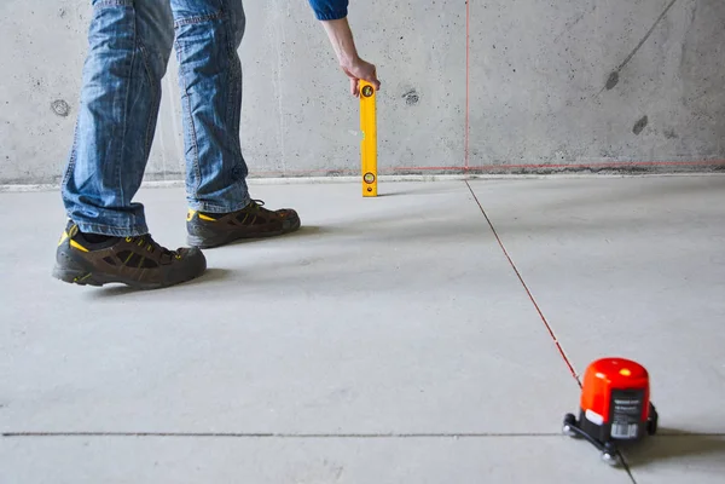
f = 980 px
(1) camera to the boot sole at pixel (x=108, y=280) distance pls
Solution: 1.91 m
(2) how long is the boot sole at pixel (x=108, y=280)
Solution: 0.28 m
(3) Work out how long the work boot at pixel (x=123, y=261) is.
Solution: 0.29 m
